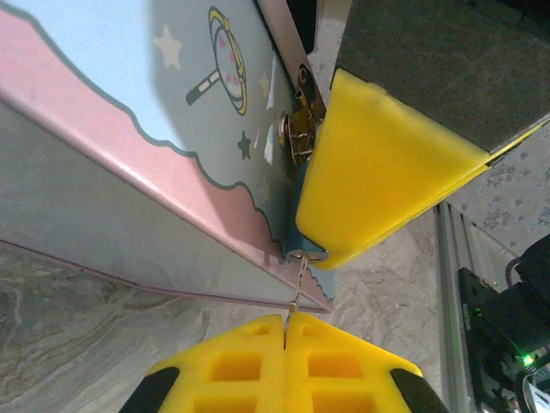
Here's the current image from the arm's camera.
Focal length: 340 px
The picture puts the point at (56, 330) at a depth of 0.170 meters.
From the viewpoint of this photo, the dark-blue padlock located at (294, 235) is 0.084 meters away.
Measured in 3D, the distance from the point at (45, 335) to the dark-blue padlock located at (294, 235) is 0.155 meters.
